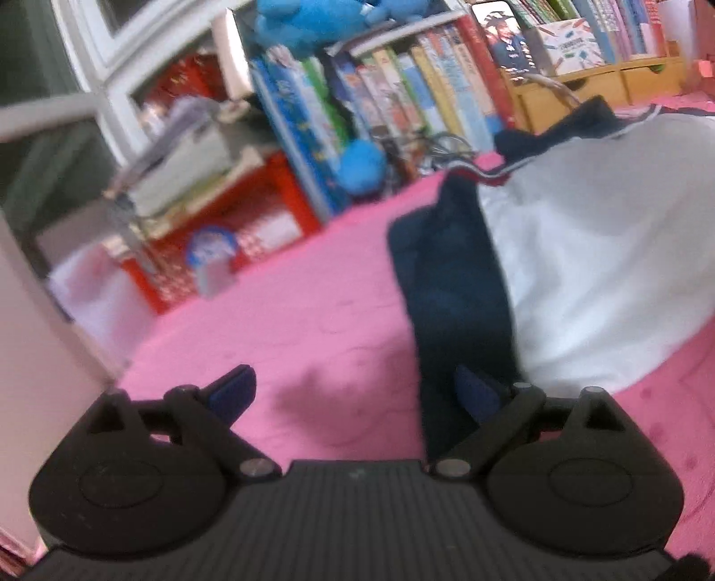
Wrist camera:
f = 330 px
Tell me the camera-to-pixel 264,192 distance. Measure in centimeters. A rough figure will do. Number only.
46
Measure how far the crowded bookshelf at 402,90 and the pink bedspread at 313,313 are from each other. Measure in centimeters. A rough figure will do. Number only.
37
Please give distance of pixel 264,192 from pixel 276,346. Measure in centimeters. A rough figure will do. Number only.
27
